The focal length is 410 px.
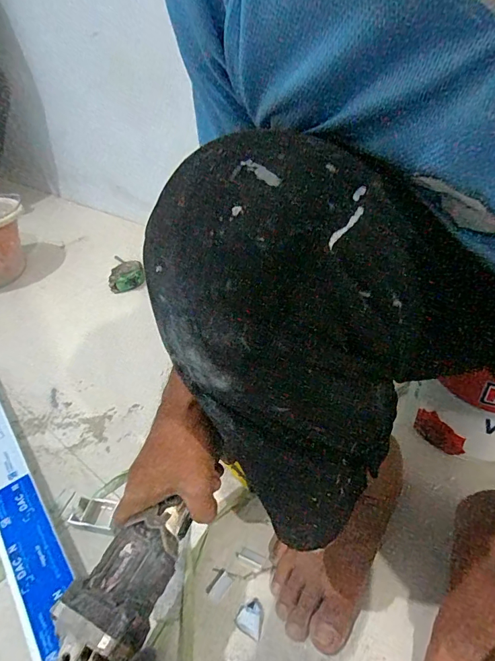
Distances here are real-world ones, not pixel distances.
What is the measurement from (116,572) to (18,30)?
1393 mm

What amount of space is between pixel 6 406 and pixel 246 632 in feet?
1.726

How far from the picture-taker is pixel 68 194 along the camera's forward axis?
1411 millimetres

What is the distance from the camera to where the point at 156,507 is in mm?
394

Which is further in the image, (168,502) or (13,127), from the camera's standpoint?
(13,127)

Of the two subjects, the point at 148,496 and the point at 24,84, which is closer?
the point at 148,496

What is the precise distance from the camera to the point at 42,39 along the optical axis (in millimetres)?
1133

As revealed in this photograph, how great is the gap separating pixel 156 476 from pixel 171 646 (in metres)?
0.197

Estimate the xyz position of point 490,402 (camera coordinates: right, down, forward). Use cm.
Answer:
(29.6, 8.7, 50.2)

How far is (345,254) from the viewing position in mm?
348

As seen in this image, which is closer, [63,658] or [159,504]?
[63,658]

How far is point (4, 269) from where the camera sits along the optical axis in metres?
1.030

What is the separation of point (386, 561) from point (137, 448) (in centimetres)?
37.2

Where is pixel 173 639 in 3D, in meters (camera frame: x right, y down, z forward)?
(-0.078, 0.325, 0.436)

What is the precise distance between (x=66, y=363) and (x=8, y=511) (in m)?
0.321

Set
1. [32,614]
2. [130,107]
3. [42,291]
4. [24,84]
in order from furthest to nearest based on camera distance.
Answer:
[24,84] → [130,107] → [42,291] → [32,614]

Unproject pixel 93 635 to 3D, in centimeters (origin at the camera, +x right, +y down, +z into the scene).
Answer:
(-11.7, 23.1, 31.2)

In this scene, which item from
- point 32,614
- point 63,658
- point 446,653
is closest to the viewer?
point 63,658

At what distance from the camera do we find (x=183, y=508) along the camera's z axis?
1.309 ft

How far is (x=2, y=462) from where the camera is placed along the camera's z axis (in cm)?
58.3

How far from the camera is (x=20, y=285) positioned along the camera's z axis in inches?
41.89

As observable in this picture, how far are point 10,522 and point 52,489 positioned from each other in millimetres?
72

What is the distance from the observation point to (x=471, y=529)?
1.429 feet
